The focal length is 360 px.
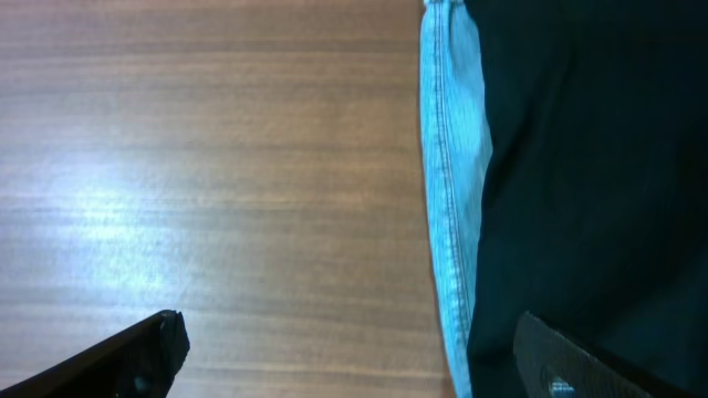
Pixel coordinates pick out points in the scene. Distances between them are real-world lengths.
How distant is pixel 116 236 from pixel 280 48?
0.216 metres

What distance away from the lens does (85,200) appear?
298 mm

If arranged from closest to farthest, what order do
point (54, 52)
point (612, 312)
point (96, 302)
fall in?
point (612, 312), point (96, 302), point (54, 52)

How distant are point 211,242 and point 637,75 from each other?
1.224ft

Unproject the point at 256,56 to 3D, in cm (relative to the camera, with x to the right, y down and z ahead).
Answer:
(-8.8, -13.1, 33.2)

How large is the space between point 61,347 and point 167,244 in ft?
0.342

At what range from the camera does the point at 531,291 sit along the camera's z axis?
250mm

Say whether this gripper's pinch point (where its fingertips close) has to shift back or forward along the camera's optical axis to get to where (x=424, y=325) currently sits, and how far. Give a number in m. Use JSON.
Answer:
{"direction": "forward", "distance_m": 0.166}

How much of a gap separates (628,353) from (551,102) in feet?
0.622

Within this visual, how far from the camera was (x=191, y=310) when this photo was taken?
0.270 meters

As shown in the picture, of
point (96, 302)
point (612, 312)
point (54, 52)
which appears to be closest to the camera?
point (612, 312)

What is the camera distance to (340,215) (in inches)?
11.28

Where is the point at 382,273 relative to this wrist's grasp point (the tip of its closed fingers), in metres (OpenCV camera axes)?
(0.024, 0.023, 0.178)

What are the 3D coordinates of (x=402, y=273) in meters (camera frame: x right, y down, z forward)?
(0.039, 0.058, 0.272)

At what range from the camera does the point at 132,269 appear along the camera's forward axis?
0.281 meters

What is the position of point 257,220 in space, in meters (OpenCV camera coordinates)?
(-0.075, 0.018, 0.288)

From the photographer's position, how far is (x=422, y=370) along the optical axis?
25.3cm

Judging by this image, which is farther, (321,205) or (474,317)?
(321,205)

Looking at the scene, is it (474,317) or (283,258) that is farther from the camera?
(283,258)

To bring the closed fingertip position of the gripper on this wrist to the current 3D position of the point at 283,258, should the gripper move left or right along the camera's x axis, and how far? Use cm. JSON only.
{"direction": "left", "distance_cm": 5.2}

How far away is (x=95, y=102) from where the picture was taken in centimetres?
32.5

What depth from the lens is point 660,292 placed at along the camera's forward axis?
0.243 meters

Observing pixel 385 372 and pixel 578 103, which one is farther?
pixel 578 103

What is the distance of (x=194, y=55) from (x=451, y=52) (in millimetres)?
238

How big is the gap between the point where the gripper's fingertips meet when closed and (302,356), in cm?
18.5

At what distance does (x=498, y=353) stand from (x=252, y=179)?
224 mm

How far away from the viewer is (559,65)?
298 mm
